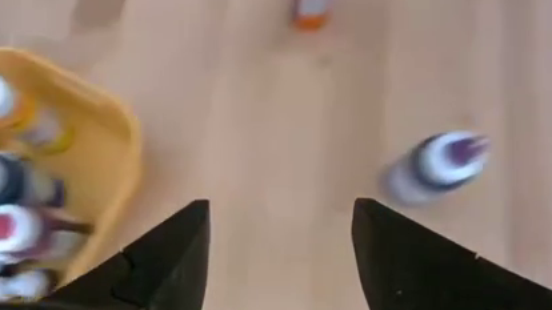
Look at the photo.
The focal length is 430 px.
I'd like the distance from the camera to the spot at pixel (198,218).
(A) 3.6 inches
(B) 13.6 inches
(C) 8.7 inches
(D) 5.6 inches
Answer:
A
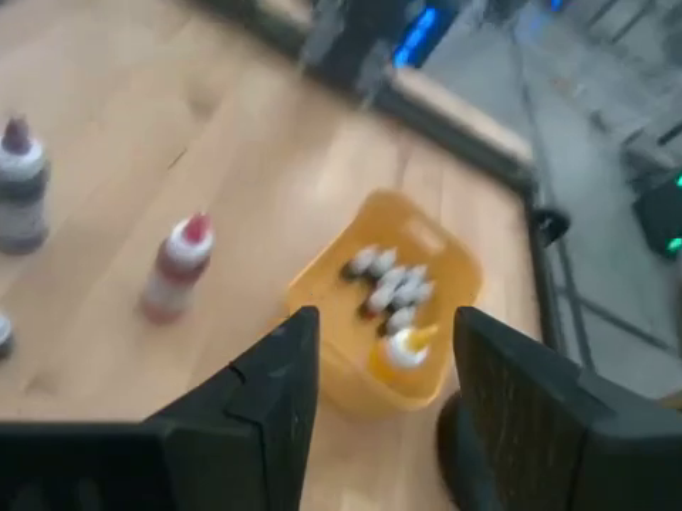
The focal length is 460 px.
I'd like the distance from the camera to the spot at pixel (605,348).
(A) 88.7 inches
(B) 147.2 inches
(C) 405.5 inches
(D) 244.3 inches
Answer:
A
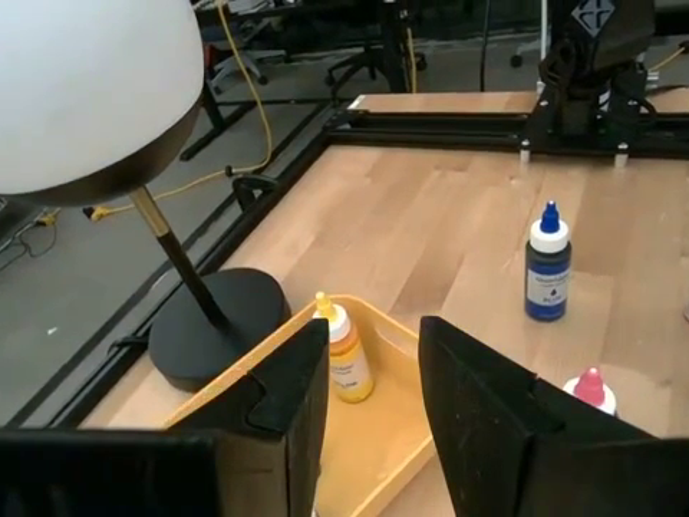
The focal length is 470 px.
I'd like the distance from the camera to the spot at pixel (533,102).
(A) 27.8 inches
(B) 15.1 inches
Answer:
A
